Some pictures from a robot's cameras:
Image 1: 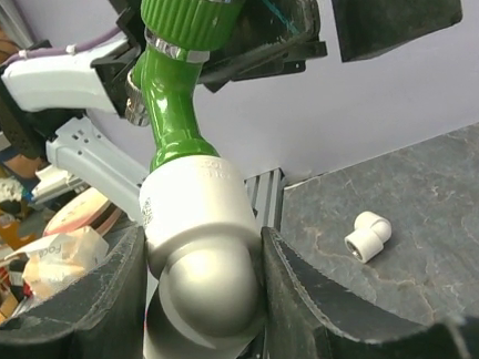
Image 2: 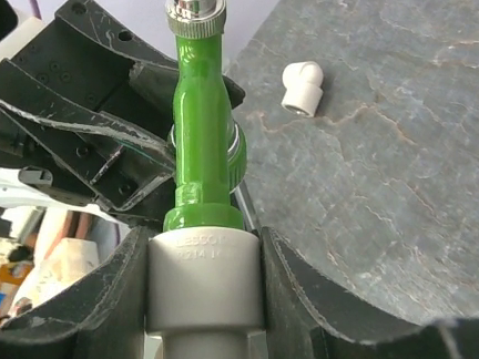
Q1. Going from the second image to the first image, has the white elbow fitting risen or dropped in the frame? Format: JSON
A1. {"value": "dropped"}

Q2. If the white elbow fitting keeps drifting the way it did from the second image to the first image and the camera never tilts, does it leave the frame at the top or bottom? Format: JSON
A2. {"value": "bottom"}

